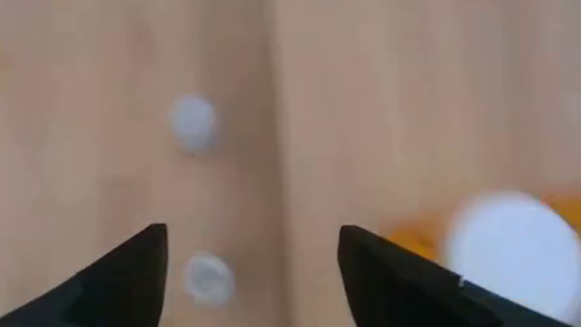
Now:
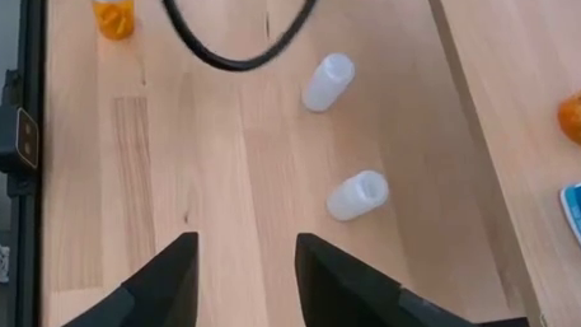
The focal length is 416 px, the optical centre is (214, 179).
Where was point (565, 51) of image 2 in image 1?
[446, 140]
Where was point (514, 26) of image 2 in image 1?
[374, 101]
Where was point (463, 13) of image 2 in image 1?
[297, 83]
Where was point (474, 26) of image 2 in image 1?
[311, 104]
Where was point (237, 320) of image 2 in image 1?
out of view
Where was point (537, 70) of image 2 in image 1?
[394, 173]
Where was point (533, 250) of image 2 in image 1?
out of view
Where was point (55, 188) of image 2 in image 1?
out of view
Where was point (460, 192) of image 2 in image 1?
hidden
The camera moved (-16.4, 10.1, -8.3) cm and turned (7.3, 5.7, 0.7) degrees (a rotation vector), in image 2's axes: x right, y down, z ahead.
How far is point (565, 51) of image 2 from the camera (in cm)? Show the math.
Same point in image 1: (446, 140)
Lens distortion: small
Corrected for the turn = (446, 140) rotated by (-7.3, -5.7, -0.7) degrees = (393, 191)
Disparity in x = 393 − 565 = -172 px
Pixels from centre = 393 − 214 = 179 px
Depth = (focal length × move right − pixels from centre × move ahead) ÷ disparity = (416 × (-16.4) − 179 × (-8.3)) ÷ (-172) = (-6822.4 − (-1485.7)) ÷ (-172) = -5336.7 ÷ (-172) = 31.0 cm
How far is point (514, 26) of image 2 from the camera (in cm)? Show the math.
Same point in image 1: (374, 101)
Lens distortion: small
Corrected for the turn = (374, 101) rotated by (-7.3, -5.7, -0.7) degrees = (325, 155)
Disparity in x = 325 − 514 = -189 px
Pixels from centre = 325 − 214 = 111 px
Depth = (focal length × move right − pixels from centre × move ahead) ÷ disparity = (416 × (-16.4) − 111 × (-8.3)) ÷ (-189) = (-6822.4 − (-921.3)) ÷ (-189) = -5901.1 ÷ (-189) = 31.2 cm
